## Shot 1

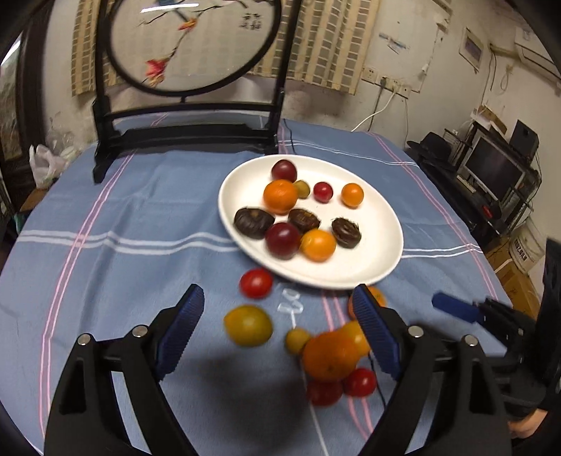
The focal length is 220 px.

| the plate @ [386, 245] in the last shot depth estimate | 0.27m. |
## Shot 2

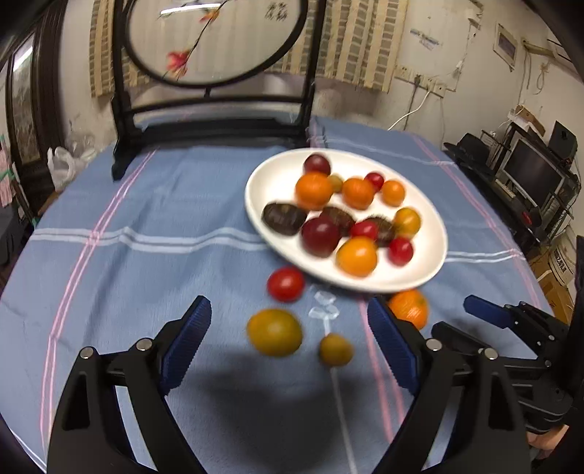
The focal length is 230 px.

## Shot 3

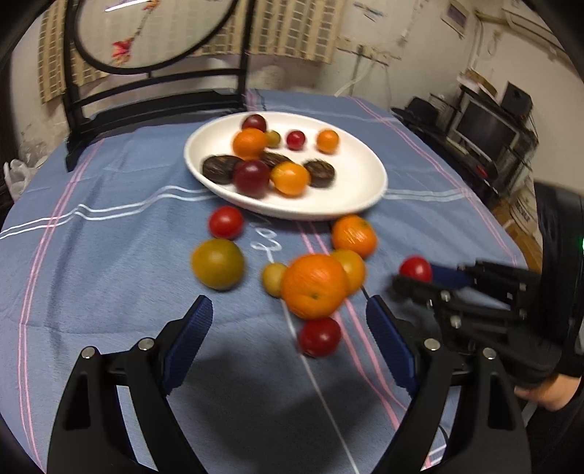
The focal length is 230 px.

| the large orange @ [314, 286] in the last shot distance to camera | 0.13m. |
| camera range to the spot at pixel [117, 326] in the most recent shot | 0.13m. |
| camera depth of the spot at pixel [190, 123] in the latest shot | 0.36m. |
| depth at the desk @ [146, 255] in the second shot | 0.20m. |
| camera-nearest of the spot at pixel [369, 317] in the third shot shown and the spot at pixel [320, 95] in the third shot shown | The spot at pixel [369, 317] in the third shot shown. |
